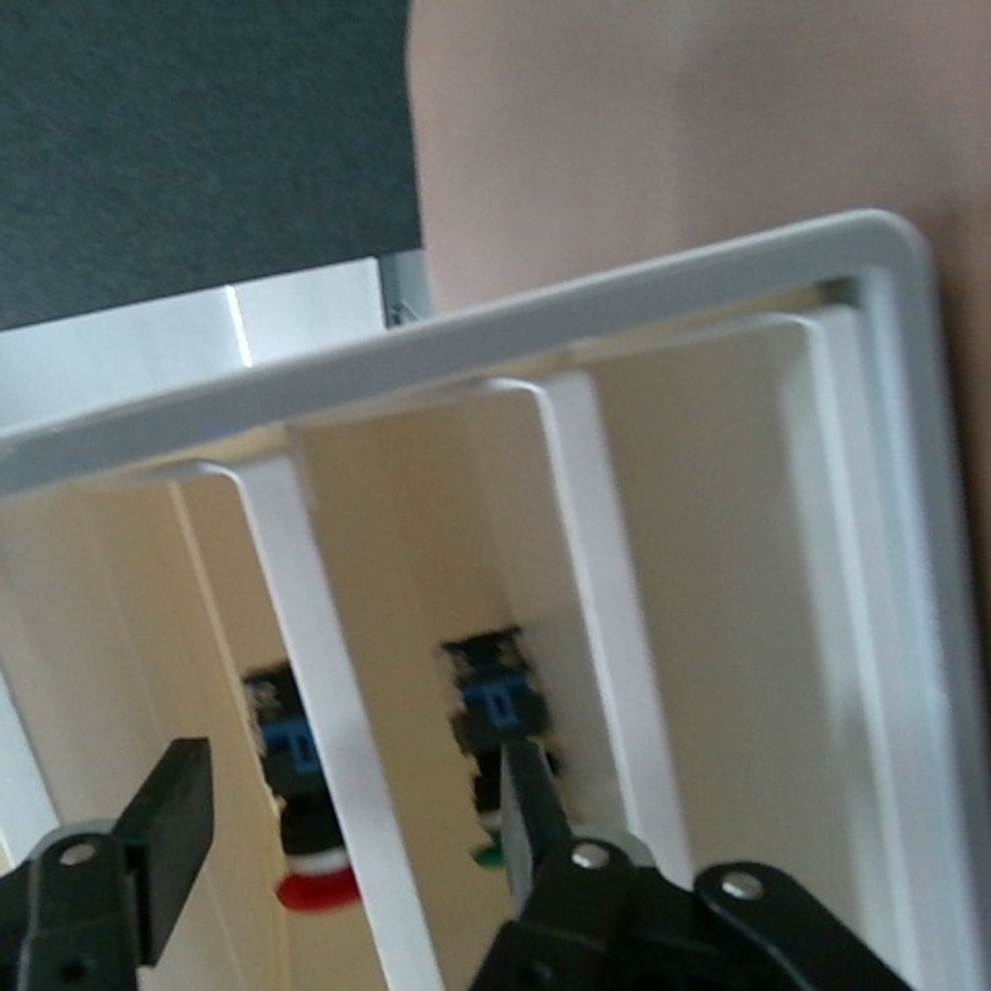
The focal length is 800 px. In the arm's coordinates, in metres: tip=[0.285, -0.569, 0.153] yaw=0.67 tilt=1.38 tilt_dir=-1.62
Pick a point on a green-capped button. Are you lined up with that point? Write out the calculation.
Green-capped button: pixel (494, 721)
Where the gripper would land if lowered vertically: (943, 619)
Gap right in the image ≈ -0.044 m
Gap up in the image ≈ -0.101 m
Image right, in the arm's axes = (cos(yaw), sin(yaw)) = (cos(0.67), sin(0.67)) = (0.784, 0.621)
Image up, in the arm's axes = (-sin(yaw), cos(yaw)) = (-0.621, 0.784)
Move = gap right · image right + gap up · image up = -0.044 · (0.784, 0.621) + (-0.101) · (-0.621, 0.784) = (0.028, -0.107) m
New position = tip + move = (0.285, -0.569) + (0.028, -0.107) = (0.313, -0.676) m
Length of the move = √(0.028² + (-0.107)²) = 0.111 m
Lined up (within 0.02 m)? 0.111 ≥ 0.02, so no
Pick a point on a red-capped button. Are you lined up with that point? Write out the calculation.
Red-capped button: pixel (298, 797)
Where the gripper would land if lowered vertically: (943, 619)
Gap right in the image ≈ -0.037 m
Gap up in the image ≈ -0.097 m
Image right, in the arm's axes = (cos(yaw), sin(yaw)) = (cos(0.67), sin(0.67)) = (0.784, 0.621)
Image up, in the arm's axes = (-sin(yaw), cos(yaw)) = (-0.621, 0.784)
Move = gap right · image right + gap up · image up = -0.037 · (0.784, 0.621) + (-0.097) · (-0.621, 0.784) = (0.031, -0.099) m
New position = tip + move = (0.285, -0.569) + (0.031, -0.099) = (0.316, -0.668) m
Length of the move = √(0.031² + (-0.099)²) = 0.104 m
Lined up (within 0.02 m)? 0.104 ≥ 0.02, so no
